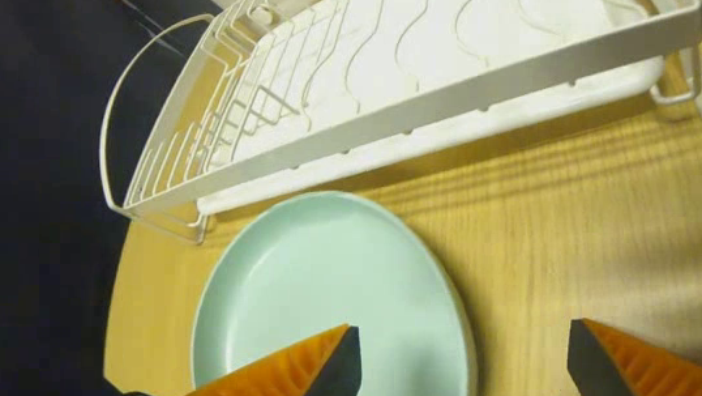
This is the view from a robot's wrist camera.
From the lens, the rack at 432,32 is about 26.9cm away.
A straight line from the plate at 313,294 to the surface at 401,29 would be 21.8cm long.
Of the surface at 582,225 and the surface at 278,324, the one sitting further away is the surface at 278,324.
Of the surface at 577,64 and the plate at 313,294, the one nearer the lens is the surface at 577,64.
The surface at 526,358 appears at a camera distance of 15.0cm.
